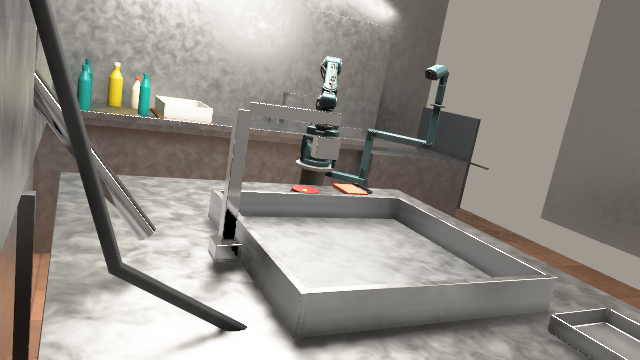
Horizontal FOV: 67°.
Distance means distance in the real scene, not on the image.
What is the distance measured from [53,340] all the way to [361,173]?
1.630 meters

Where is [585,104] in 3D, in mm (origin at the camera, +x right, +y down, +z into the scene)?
(3186, -906, 5795)

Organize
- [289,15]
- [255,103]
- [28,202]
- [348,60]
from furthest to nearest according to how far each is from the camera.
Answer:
[348,60] → [289,15] → [28,202] → [255,103]

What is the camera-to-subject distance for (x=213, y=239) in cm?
107.2

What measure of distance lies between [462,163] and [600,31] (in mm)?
3201

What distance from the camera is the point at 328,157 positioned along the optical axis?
3.685ft

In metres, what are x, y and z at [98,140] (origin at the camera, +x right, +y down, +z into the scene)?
(-1.326, -0.236, 2.891)

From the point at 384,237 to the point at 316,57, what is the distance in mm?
2840

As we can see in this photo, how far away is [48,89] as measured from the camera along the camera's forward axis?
33.29 inches

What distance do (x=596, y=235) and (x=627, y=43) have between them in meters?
2.188

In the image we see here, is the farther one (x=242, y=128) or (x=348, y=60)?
(x=348, y=60)

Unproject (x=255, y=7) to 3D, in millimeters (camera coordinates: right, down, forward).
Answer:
(-493, -1318, 3689)

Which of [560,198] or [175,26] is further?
[560,198]

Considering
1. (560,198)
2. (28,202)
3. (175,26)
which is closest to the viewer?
(28,202)

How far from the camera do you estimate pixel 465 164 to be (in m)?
3.940

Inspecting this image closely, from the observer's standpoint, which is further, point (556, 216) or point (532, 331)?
point (556, 216)

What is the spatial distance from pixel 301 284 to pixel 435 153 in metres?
3.498

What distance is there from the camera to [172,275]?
3.248 feet

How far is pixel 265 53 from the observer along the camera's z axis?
3818mm

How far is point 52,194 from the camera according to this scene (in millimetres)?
2860

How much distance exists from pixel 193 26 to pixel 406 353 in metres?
3.225

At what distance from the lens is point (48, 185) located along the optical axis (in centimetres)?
283.8

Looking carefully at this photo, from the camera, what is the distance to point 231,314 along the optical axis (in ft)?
2.883
